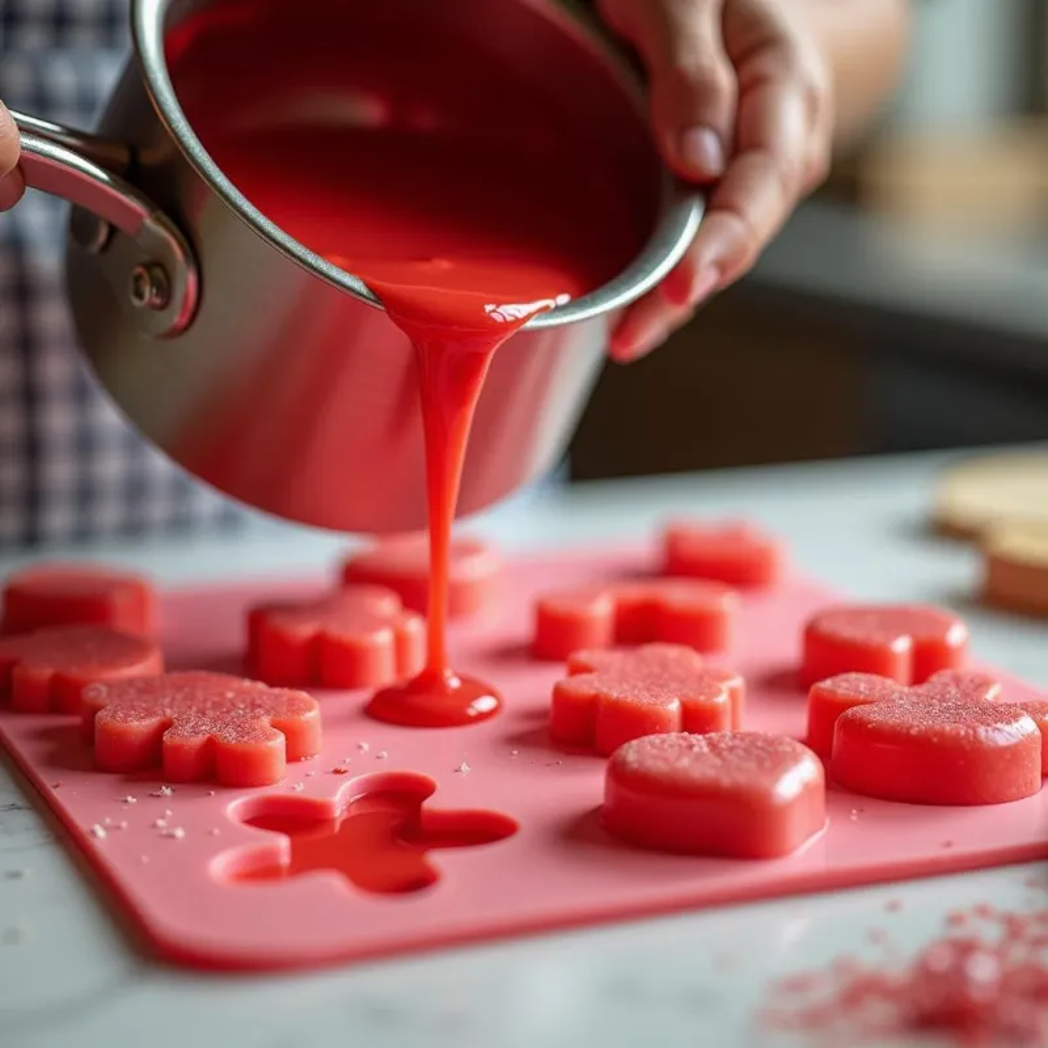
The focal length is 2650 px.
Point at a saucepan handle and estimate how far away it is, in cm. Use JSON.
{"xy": [109, 212], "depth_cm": 61.2}
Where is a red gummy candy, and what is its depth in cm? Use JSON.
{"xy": [201, 727], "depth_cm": 60.4}
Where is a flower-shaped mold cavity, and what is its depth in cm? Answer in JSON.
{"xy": [356, 835], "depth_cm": 58.3}
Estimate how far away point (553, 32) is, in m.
0.686
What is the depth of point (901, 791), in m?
0.589
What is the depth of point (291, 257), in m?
0.591
